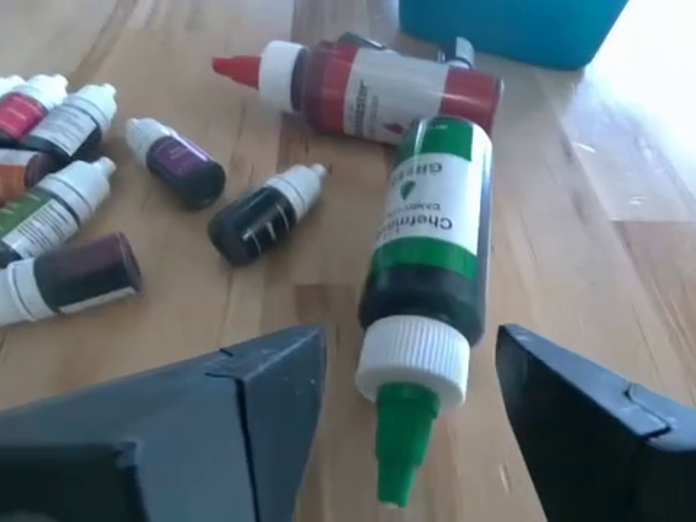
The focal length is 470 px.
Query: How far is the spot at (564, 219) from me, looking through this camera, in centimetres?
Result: 18.1 centimetres
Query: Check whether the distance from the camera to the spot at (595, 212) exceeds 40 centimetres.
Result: no
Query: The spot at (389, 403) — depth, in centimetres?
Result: 9.4 centimetres
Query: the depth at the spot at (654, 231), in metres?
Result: 0.179 metres
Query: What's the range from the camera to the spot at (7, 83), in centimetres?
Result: 19.6 centimetres
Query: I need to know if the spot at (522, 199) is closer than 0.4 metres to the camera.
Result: yes
